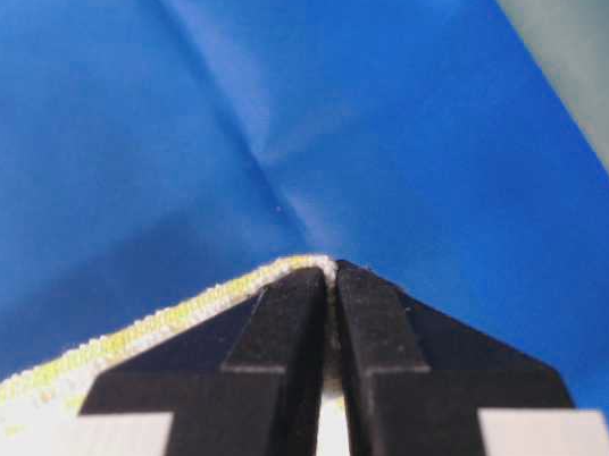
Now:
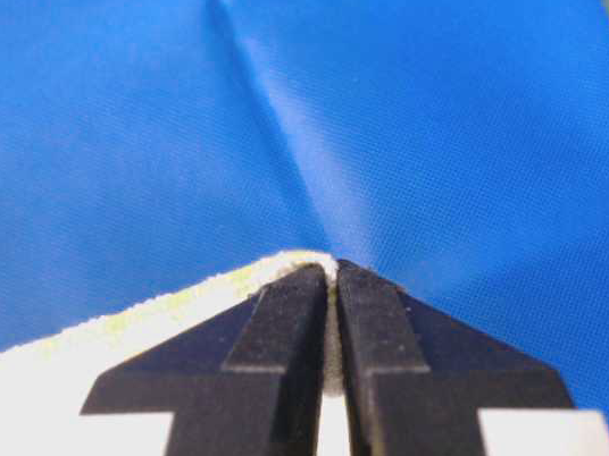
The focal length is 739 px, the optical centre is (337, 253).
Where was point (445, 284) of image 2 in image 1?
[314, 131]
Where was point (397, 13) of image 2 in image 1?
out of view
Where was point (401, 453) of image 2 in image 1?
on the gripper
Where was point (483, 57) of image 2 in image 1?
out of view
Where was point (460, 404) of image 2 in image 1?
on the gripper
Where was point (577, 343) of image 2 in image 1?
[425, 161]
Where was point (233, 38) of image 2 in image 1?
out of view
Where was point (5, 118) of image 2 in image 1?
out of view
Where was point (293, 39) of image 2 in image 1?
out of view
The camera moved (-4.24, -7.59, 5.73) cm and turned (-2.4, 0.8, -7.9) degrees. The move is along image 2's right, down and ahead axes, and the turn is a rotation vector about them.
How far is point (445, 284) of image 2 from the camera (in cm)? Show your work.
In image 1: (314, 131)
Lens distortion: small
With the camera's turn undone = (314, 131) rotated by (2.4, -0.8, 7.9) degrees = (323, 96)
Shift in y = 96 - 284 = -188 px
Pixels from centre = 96 - 253 = -157 px
Depth = (focal length * move down - pixels from centre * move ahead) / shift = (739 * (-7.59) - (-157) * 5.73) / (-188) = (-5609.01 - (-899.61)) / (-188) = -4709.4 / (-188) = 25.0 cm
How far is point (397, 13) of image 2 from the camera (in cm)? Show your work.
In image 1: out of view, so can't triangulate
Depth ≈ 27.2 cm
